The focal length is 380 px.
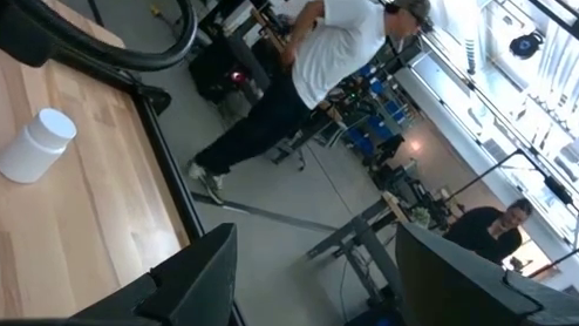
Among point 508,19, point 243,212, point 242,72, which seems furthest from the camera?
point 508,19

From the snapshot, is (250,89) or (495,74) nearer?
(250,89)

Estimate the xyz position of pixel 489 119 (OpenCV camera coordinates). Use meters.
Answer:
(2.329, -0.511, 4.445)

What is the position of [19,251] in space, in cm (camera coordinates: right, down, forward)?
(-23.1, 7.6, 31.9)

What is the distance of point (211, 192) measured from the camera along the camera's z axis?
254.0 centimetres

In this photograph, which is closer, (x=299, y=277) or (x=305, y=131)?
(x=299, y=277)

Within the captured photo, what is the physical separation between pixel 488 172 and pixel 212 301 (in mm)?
4792

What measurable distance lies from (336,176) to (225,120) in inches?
65.46

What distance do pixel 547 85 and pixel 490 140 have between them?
2.581 ft

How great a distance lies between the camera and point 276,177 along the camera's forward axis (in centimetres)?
364.9

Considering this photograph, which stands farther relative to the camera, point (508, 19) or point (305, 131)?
point (508, 19)

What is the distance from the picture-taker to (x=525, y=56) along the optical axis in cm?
419.5

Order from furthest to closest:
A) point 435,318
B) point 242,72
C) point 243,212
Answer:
point 242,72
point 243,212
point 435,318

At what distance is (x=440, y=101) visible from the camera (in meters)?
4.678

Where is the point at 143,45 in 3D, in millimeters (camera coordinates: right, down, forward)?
(-1197, -964, 3153)

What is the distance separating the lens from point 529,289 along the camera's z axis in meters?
0.065

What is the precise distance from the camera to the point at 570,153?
400.5cm

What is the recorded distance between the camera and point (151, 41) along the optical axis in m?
3.324

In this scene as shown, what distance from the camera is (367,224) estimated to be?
10.072 feet

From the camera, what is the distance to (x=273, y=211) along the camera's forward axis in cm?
310.5

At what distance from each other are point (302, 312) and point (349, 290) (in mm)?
970

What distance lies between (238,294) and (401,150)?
3.165m

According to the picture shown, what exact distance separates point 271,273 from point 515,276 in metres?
2.545
